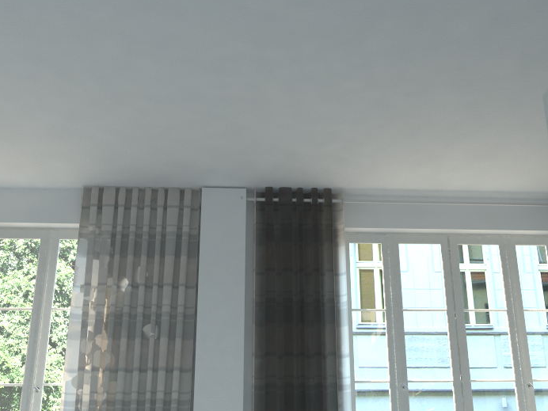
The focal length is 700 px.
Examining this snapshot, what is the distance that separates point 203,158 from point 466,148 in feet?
6.72

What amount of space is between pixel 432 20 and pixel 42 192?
12.0ft

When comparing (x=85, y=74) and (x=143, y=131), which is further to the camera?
(x=143, y=131)

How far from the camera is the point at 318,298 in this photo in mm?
5665

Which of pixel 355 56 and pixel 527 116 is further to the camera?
pixel 527 116

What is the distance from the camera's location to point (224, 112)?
4.92 metres

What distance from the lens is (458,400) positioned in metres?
5.61

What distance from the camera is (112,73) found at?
451 cm

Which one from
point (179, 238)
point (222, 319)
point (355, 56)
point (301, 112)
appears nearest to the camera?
point (355, 56)

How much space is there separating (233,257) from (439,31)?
259 cm

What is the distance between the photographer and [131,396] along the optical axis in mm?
5388

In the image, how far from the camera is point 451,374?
5693mm

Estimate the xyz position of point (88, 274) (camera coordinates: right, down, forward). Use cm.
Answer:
(-148, 55, 571)

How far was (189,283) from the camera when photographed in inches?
228

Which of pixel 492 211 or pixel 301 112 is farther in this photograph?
pixel 492 211

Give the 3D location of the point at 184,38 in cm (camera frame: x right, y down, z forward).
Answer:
(-51, -97, 417)

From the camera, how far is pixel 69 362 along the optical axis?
546 cm

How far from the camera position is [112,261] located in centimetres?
582

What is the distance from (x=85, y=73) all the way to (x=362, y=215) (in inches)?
106

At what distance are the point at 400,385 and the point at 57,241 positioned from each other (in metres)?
3.09

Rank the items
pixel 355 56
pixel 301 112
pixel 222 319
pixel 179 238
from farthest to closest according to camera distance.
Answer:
1. pixel 179 238
2. pixel 222 319
3. pixel 301 112
4. pixel 355 56

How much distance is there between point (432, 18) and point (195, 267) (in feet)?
9.46

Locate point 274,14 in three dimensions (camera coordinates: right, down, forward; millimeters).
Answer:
(5, -1056, 3960)
